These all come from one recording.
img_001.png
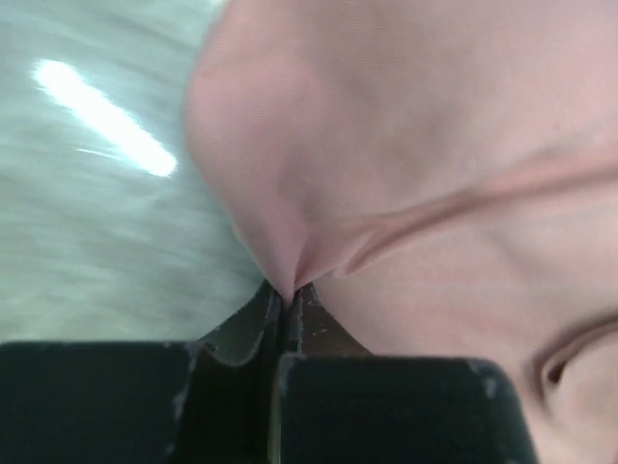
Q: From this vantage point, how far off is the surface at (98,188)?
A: approximately 5.2 inches
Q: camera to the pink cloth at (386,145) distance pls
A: approximately 5.4 inches
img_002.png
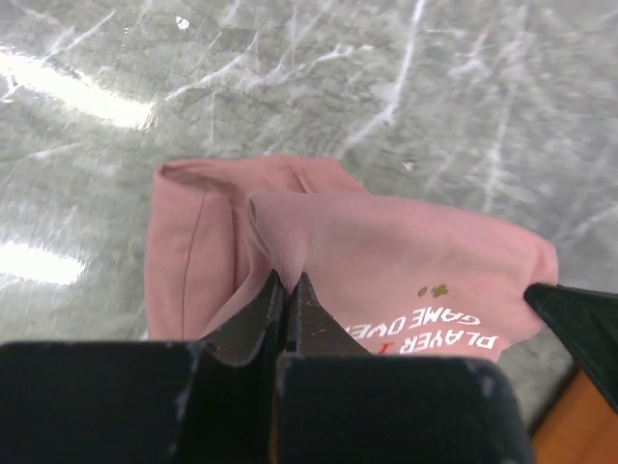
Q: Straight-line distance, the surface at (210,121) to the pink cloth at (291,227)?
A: approximately 4.1 inches
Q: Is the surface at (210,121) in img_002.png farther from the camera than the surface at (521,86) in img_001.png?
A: yes
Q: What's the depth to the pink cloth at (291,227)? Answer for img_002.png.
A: approximately 6.2 inches
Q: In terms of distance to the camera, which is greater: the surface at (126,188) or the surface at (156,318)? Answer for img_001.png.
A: the surface at (156,318)
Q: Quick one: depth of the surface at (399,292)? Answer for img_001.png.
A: approximately 6.2 inches
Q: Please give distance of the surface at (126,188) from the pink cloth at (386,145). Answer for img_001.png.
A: approximately 3.7 inches
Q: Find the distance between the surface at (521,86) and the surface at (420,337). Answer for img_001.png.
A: approximately 4.3 inches
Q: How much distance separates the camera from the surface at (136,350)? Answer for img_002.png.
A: approximately 1.3 inches
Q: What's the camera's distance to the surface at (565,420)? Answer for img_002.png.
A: approximately 15.1 inches
